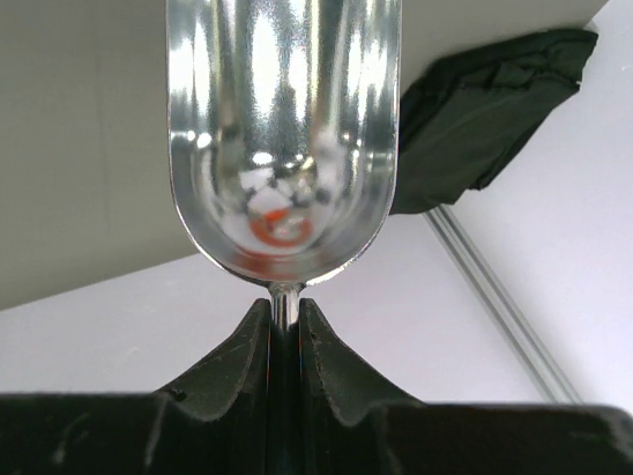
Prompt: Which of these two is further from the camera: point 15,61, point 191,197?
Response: point 15,61

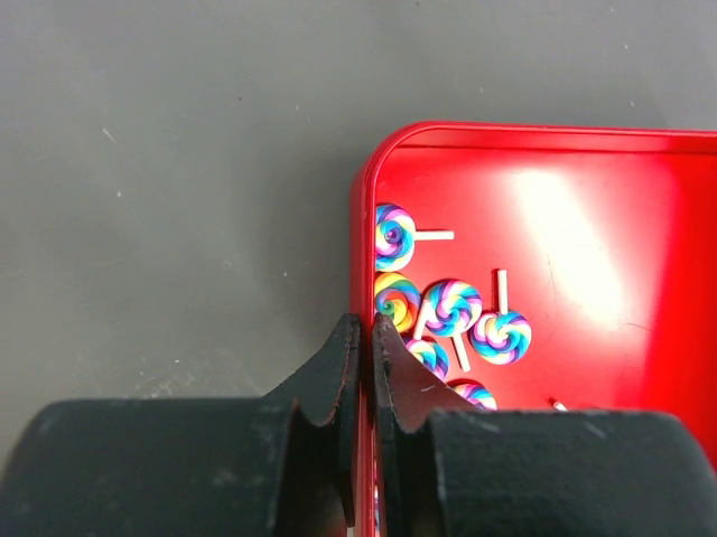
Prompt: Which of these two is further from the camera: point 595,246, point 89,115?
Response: point 595,246

